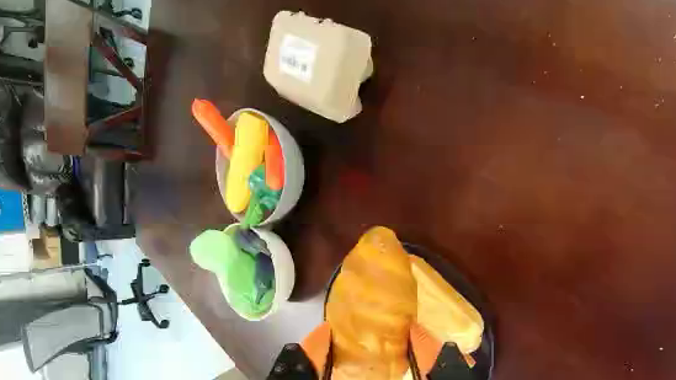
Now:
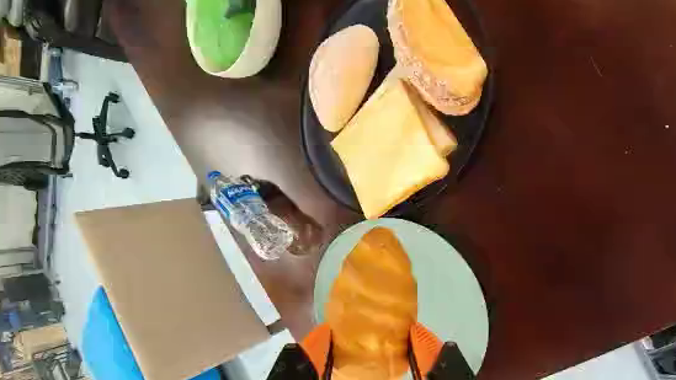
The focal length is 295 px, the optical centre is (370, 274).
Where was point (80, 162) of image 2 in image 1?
[124, 322]
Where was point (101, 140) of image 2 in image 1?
[140, 300]
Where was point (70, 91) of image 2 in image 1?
[107, 262]
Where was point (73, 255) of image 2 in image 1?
out of view
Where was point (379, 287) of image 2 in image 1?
moved
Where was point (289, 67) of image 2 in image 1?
[308, 294]
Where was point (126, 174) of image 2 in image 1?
[166, 323]
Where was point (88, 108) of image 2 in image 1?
[124, 272]
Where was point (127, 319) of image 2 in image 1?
out of view
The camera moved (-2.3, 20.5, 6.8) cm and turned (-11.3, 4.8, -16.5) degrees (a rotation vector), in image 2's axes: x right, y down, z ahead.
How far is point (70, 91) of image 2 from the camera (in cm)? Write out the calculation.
Match in image 1: (107, 262)
Lens distortion: too large to triangulate
Depth: about 278.3 cm
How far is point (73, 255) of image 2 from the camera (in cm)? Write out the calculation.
Match in image 1: out of view, so can't triangulate
Depth: about 371.2 cm
